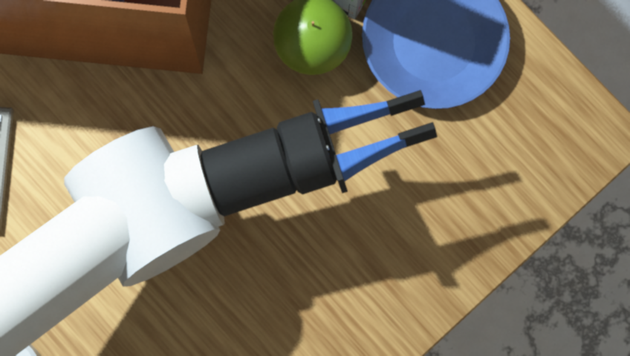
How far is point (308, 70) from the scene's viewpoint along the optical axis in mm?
1423

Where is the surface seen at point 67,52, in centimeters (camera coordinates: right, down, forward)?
(-25.7, -13.1, 143.6)

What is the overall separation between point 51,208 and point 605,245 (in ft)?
3.796

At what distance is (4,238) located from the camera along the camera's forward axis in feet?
4.718

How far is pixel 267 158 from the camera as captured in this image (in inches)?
50.97

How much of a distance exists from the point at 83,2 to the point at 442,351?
3.919 ft

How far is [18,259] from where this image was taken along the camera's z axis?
1.239 metres

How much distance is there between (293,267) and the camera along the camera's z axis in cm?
143.5

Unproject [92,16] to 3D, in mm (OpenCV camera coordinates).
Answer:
(-208, -151, 1292)

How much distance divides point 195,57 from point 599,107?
0.431 meters

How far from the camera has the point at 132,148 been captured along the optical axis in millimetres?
1293

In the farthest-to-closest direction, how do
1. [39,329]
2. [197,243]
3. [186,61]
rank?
[186,61]
[197,243]
[39,329]

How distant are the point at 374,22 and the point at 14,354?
1.693 ft

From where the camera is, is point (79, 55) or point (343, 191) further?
point (79, 55)

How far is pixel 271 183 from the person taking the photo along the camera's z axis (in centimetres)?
129.9

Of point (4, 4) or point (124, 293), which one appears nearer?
point (4, 4)

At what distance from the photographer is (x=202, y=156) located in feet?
4.299
